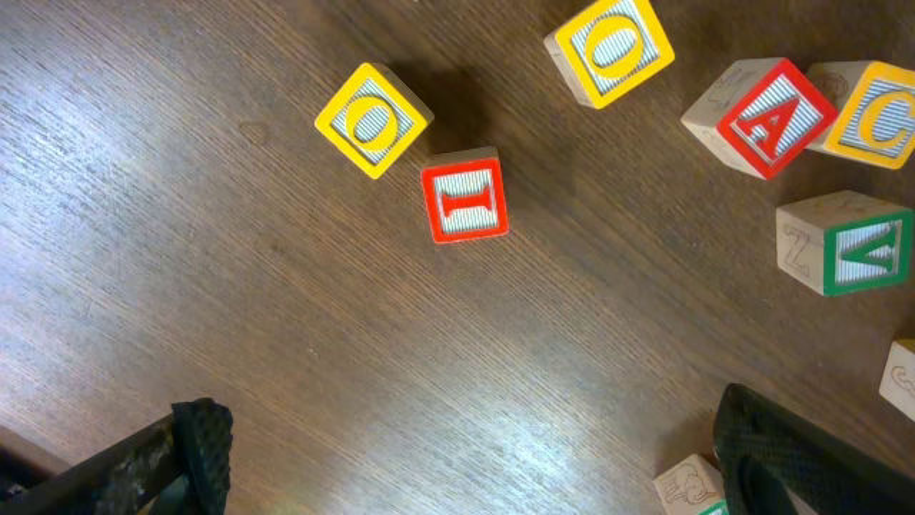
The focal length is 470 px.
Prompt: how far ahead of the gripper tips is the red-lettered cube @ (761, 113) along its axis
(in mm) Just the number.
Response: 93

Prompt: I need to line up with the red-lettered cube @ (761, 113). How far sideways? (in mm)
Response: right: 105

Prompt: How much up or down, in end-effector terms, separates the jaws' aim from the red-lettered cube @ (761, 113)? (in mm)
Response: up: 47

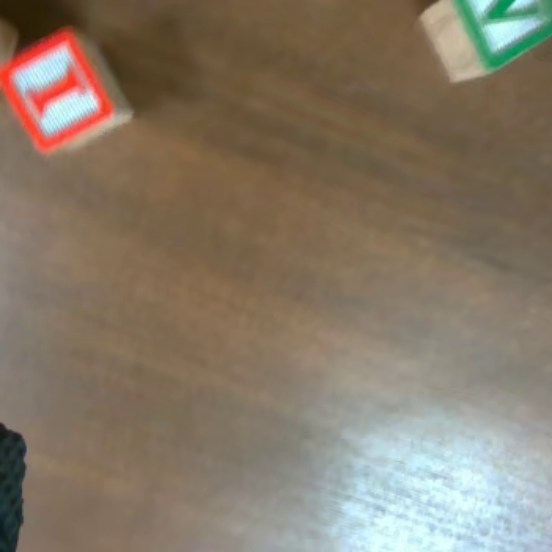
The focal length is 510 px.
Prompt: how far ahead of the gripper tips is the red-lettered cube @ (58, 82) along its axis
(in mm) Just the number.
Response: 107

Prompt: I need to line up with the red-lettered cube @ (58, 82). How far sideways? (in mm)
Response: left: 70

Prompt: How much up or down, in end-effector terms, separates the jaws' aim from the red-lettered cube @ (58, 82)? (in mm)
Response: up: 54

